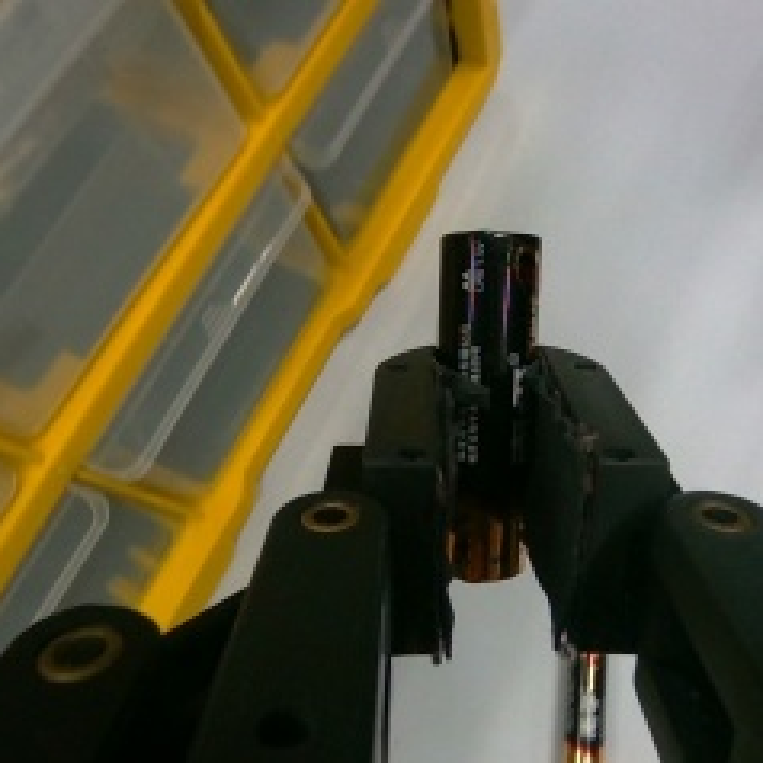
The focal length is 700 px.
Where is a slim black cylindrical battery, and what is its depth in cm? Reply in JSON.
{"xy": [488, 277], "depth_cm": 8.6}
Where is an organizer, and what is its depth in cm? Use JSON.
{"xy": [68, 261], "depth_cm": 17.8}
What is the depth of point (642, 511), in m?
0.075
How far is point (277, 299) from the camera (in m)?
0.272
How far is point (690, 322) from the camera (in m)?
0.296
